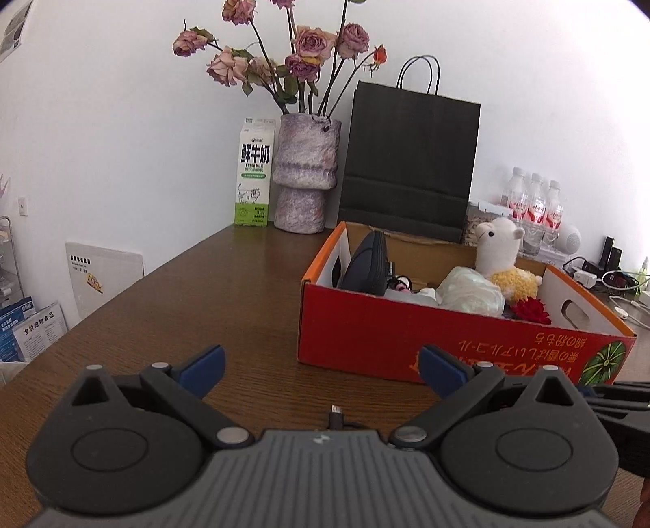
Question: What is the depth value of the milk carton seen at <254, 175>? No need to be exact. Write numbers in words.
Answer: six hundred millimetres

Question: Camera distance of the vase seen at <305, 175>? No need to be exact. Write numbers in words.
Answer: five hundred sixty-three millimetres

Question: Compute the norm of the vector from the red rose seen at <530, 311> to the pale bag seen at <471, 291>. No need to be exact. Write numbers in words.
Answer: one hundred fifty millimetres

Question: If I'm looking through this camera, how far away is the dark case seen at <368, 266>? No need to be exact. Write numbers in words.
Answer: two hundred sixty millimetres

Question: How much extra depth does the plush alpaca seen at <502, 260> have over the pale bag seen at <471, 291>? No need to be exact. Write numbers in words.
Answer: one hundred one millimetres

